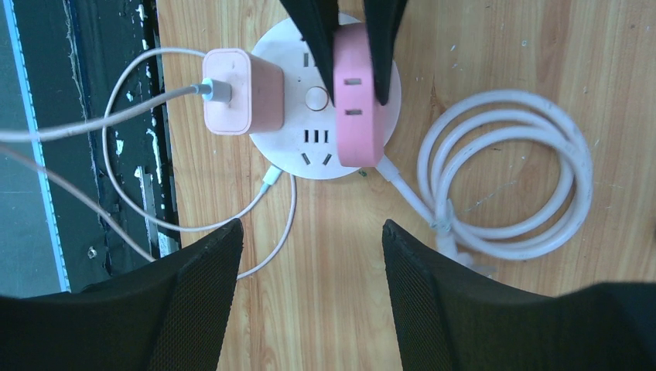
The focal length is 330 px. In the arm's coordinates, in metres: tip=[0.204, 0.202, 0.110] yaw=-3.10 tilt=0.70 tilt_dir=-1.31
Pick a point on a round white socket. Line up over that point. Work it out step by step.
Round white socket: at (299, 147)
Going straight down, the gripper lands at: (341, 186)
Offset right in the picture ≈ -0.023 m
Offset up in the picture ≈ 0.030 m
Picture right, in the arm's axes = (cos(yaw), sin(yaw)) = (cos(-3.10), sin(-3.10)) = (-0.999, -0.042)
Picture up, in the arm's axes = (-sin(yaw), cos(yaw)) = (0.042, -0.999)
Move = offset right · picture right + offset up · picture up = -0.023 · (-0.999, -0.042) + 0.030 · (0.042, -0.999) = (0.024, -0.029) m
Target = tip + move = (0.204, 0.202) + (0.024, -0.029) = (0.228, 0.173) m
Length of the move = √(0.024² + (-0.029)²) = 0.038 m
Lined up already (within 0.02 m)? 0.038 ≥ 0.02, so no
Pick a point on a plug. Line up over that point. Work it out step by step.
Plug: at (244, 108)
Going straight down, the gripper lands at: (341, 186)
Offset right in the picture ≈ -0.039 m
Offset up in the picture ≈ 0.053 m
Picture right, in the arm's axes = (cos(yaw), sin(yaw)) = (cos(-3.10), sin(-3.10)) = (-0.999, -0.042)
Picture up, in the arm's axes = (-sin(yaw), cos(yaw)) = (0.042, -0.999)
Move = offset right · picture right + offset up · picture up = -0.039 · (-0.999, -0.042) + 0.053 · (0.042, -0.999) = (0.041, -0.051) m
Target = tip + move = (0.204, 0.202) + (0.041, -0.051) = (0.245, 0.151) m
Length of the move = √(0.041² + (-0.051)²) = 0.065 m
Lined up already (within 0.02 m)? 0.065 ≥ 0.02, so no
